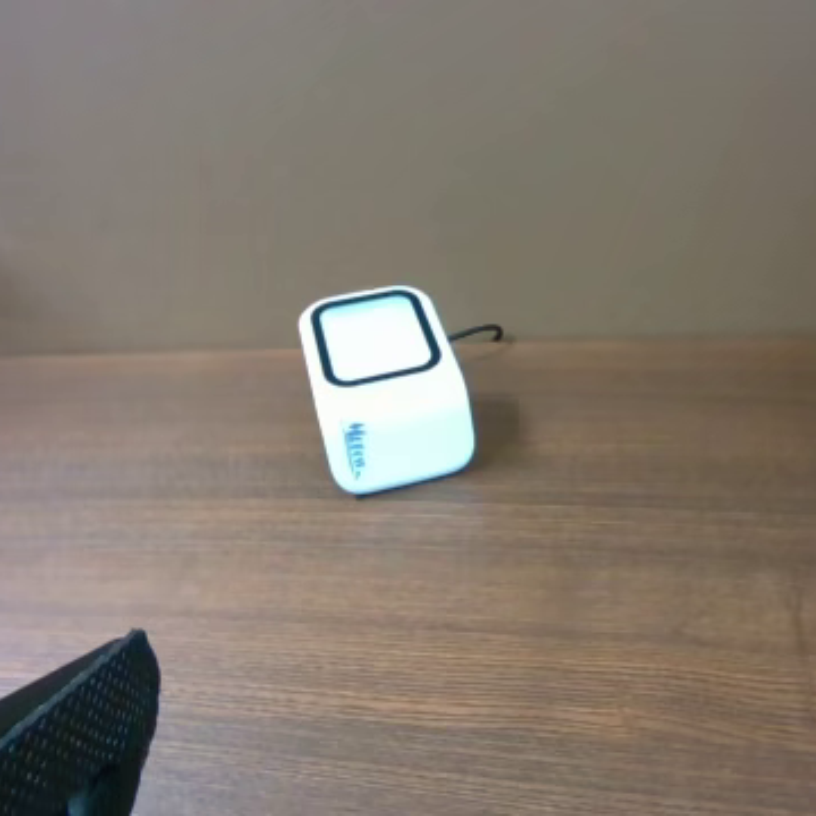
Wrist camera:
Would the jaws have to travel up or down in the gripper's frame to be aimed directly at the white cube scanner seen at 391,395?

Down.

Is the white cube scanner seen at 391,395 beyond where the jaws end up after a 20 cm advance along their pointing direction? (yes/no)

Yes.

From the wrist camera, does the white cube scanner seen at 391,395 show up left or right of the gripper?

Left.

